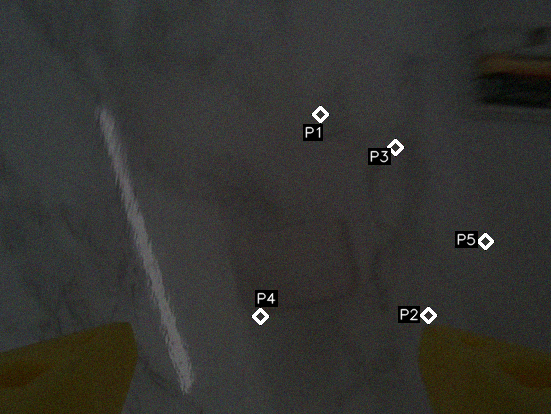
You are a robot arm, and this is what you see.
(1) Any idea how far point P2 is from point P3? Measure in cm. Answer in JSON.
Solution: {"answer_cm": 8.2}
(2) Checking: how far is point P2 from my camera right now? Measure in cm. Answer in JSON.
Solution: {"answer_cm": 16.0}
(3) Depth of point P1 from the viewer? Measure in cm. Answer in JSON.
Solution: {"answer_cm": 16.7}
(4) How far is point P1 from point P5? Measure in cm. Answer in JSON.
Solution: {"answer_cm": 9.9}
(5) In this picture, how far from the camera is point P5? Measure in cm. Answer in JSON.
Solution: {"answer_cm": 16.0}
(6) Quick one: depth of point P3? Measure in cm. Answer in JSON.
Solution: {"answer_cm": 16.4}
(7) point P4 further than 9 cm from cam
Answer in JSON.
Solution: {"answer": true}
